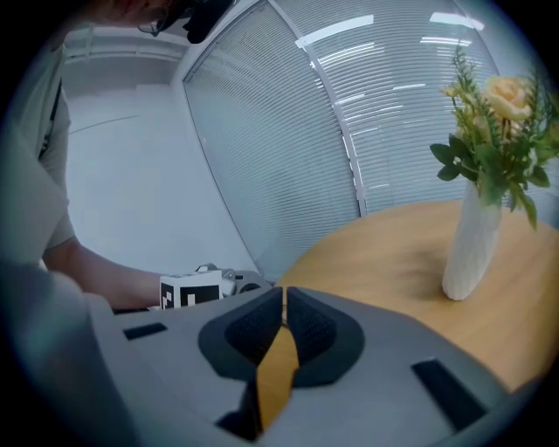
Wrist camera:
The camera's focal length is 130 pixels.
1. Looking at this photo, what's the depth of point x=319, y=231? In centimetres, please. No need to be exact. Number only.
87
2. Looking from the camera, how much further away is point x=195, y=166 than point x=355, y=285? In centimetres, please. No need to be exact. Number only.
87
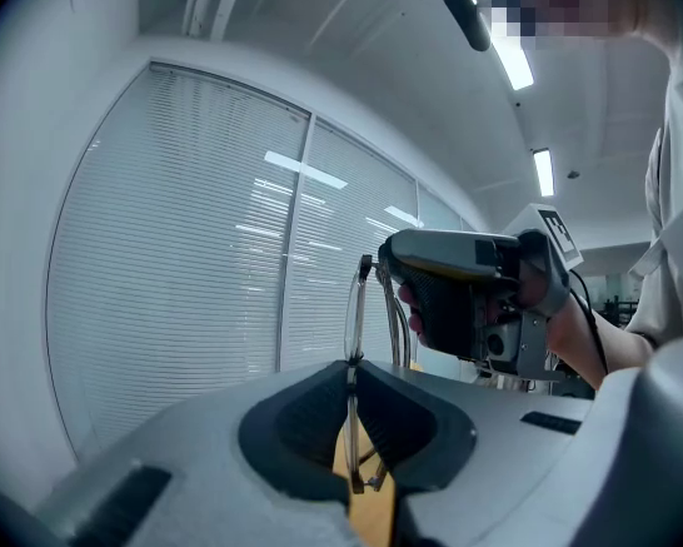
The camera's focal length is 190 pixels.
3. Looking at this photo, what's the depth of point x=477, y=218? In centimetres, please. No need to be exact. Number only.
260
4. Looking from the camera, how much further away is point x=343, y=223 than point x=223, y=267? In centimetres, please. No need to be exact. Number only.
36
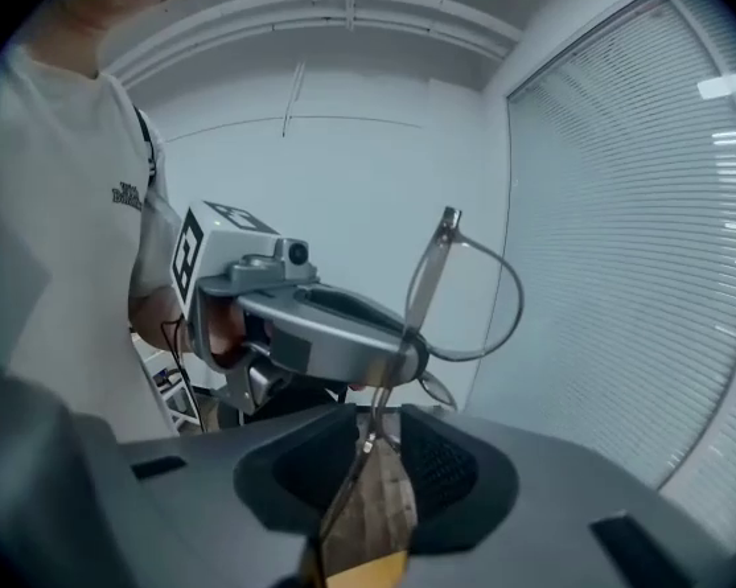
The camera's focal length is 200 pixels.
5. Looking at this photo, what's the depth of the lens at pixel x=481, y=300? In centimetres, please. No need to be exact. Number only.
120
6. Looking from the camera, how much further away is point x=387, y=290 than point x=558, y=345? In centimetres, please. No need to be exact. Number only.
63
